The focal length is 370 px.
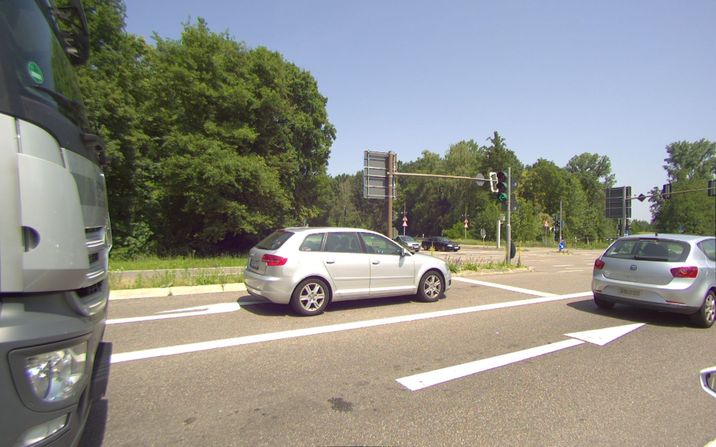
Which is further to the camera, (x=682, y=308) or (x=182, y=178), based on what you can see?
(x=182, y=178)

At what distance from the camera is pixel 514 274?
11203 mm

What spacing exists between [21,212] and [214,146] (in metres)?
19.9

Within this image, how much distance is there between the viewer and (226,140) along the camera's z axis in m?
22.2

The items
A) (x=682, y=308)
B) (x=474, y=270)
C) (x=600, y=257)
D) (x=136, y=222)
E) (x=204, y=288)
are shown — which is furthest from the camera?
(x=136, y=222)

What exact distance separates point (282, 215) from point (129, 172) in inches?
445

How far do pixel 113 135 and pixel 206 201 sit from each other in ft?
18.9

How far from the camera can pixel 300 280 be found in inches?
230

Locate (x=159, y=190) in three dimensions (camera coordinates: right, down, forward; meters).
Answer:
(-11.24, -1.90, 20.50)

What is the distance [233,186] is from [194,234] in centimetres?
545

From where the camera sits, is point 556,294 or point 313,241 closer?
point 313,241

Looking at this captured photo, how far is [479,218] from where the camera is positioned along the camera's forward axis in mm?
63035

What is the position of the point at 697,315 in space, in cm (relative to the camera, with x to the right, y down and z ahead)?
(526, 134, 573)

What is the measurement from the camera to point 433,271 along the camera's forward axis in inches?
287

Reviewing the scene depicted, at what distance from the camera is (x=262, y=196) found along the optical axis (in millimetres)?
24700

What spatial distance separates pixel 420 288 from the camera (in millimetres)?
7011

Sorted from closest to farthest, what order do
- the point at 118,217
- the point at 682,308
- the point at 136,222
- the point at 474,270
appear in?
1. the point at 682,308
2. the point at 474,270
3. the point at 118,217
4. the point at 136,222

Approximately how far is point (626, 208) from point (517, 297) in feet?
128

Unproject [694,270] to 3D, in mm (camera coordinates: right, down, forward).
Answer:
(5151, 655, 5661)

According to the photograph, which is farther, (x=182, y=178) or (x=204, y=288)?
(x=182, y=178)

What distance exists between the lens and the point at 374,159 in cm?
2355

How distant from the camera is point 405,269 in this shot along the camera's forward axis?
6883mm

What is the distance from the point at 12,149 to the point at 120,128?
20940mm
